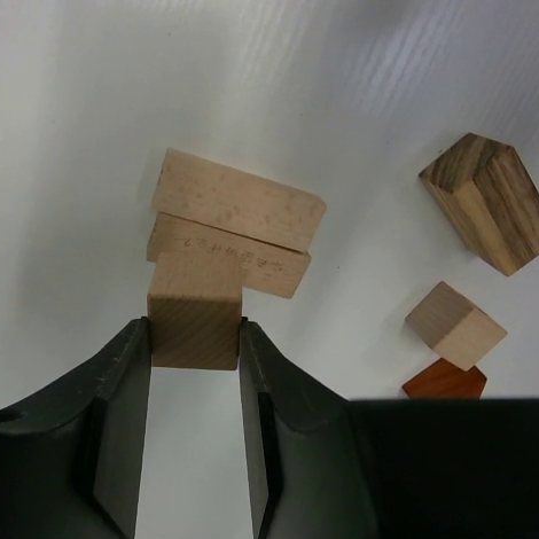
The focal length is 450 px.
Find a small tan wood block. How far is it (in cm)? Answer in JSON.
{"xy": [193, 311], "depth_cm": 14.1}
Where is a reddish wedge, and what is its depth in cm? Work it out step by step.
Location: (444, 380)
Endpoints: (411, 378), (486, 378)
Apparent size = 486 - 411 = 75 px
True size: about 4.2 cm
Depth = focal length * true size / apparent size = 450 * 4.2 / 75 = 25.2 cm
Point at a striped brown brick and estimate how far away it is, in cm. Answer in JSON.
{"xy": [491, 204], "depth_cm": 19.4}
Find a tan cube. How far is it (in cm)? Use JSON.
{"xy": [454, 325], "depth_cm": 22.5}
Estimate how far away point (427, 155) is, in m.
0.210
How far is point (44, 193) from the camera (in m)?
0.198
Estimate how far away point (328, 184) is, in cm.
21.1
